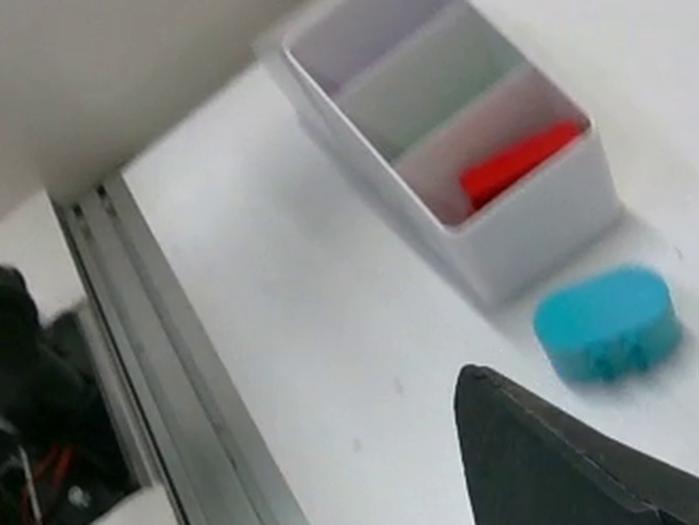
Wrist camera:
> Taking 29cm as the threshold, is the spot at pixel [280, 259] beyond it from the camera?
Yes.
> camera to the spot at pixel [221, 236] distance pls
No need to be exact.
Depth: 63cm.
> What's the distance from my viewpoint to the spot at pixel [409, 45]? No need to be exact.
It's roughly 47cm from the lens.
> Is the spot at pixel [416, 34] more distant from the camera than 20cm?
Yes.
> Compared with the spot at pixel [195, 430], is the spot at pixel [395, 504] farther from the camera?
No.
